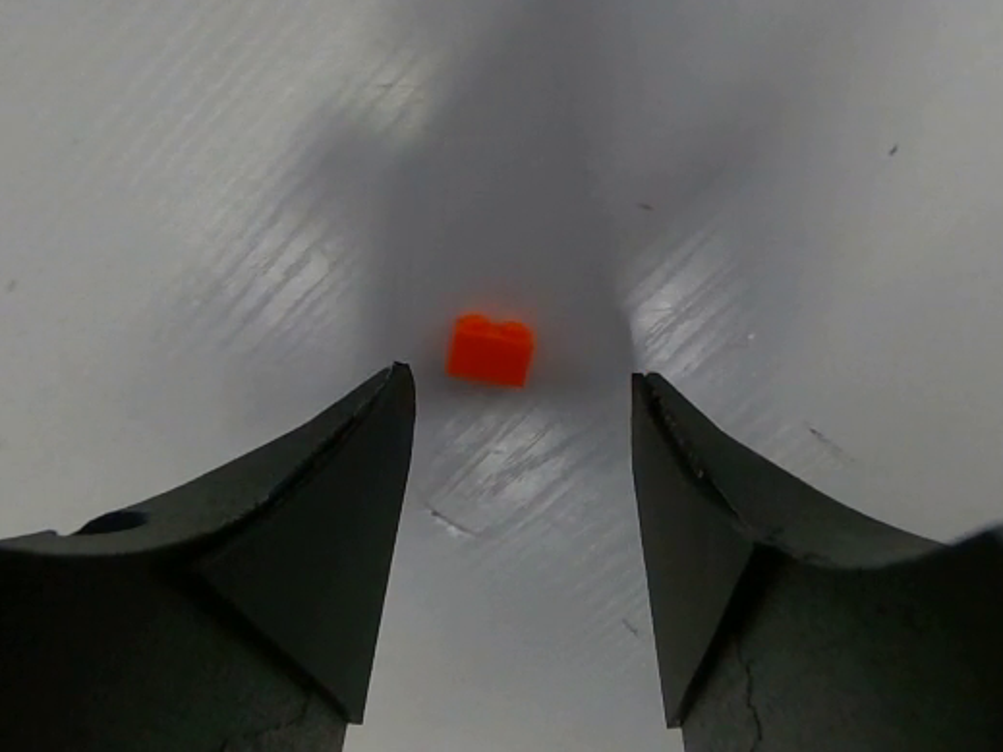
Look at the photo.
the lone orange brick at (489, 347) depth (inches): 6
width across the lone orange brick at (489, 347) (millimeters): 18
